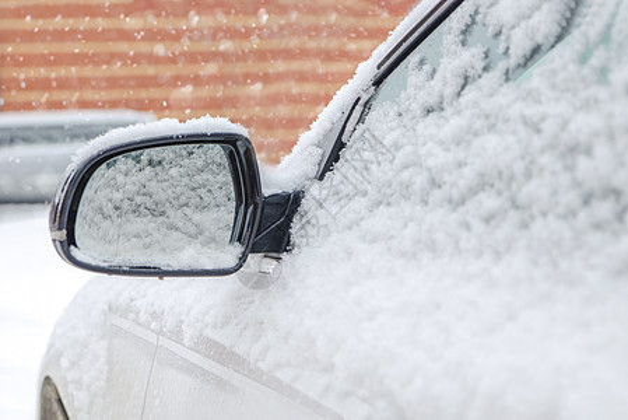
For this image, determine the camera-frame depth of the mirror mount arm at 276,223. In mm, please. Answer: 1447 millimetres
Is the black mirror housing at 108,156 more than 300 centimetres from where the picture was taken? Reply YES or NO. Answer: NO
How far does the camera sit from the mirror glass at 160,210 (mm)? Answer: 1495 millimetres
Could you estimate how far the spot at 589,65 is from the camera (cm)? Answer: 113.1 centimetres
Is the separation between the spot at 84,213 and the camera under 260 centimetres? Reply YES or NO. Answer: YES
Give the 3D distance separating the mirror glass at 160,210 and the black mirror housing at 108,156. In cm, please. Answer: 8.5 centimetres
